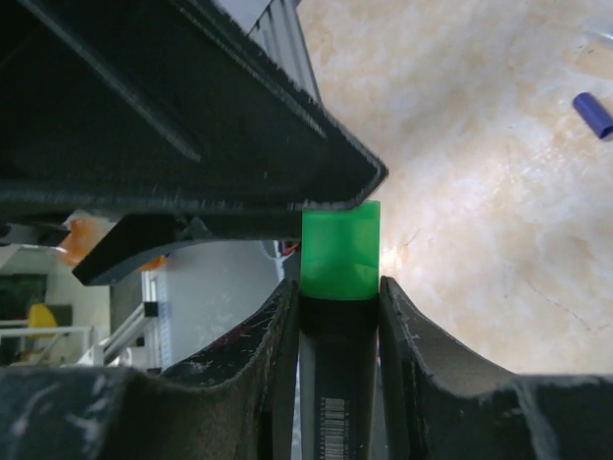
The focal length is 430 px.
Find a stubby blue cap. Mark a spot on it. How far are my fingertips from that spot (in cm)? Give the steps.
Where the fingertips would meet: pixel (343, 286), depth ≈ 14.9 cm
Stubby blue cap: pixel (588, 107), depth ≈ 26.2 cm
Ahead = object depth − fingertip depth = 26.2 − 14.9 = 11.3 cm
Right of the fingertips ≈ 15.0 cm
Down from the fingertips ≈ -9.5 cm
Straight-line distance = √(ahead² + right² + down²) = √(11.3² + 15.0² + (-9.5)²) = 21.0 cm
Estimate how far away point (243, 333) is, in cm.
9.3
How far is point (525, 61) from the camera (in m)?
0.306
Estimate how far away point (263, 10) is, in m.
0.608
